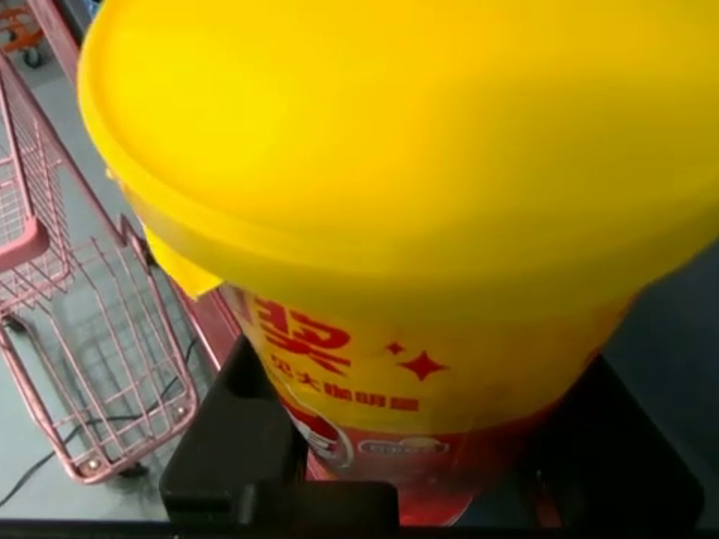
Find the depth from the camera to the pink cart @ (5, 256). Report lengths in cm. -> 55.7cm, roughly.
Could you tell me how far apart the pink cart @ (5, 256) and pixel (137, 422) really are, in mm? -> Just about 665mm.
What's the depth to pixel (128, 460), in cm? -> Around 102.7cm.
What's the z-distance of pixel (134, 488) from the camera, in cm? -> I'd estimate 103.6cm.
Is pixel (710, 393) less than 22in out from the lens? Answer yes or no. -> Yes.
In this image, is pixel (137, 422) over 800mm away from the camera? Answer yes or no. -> Yes.
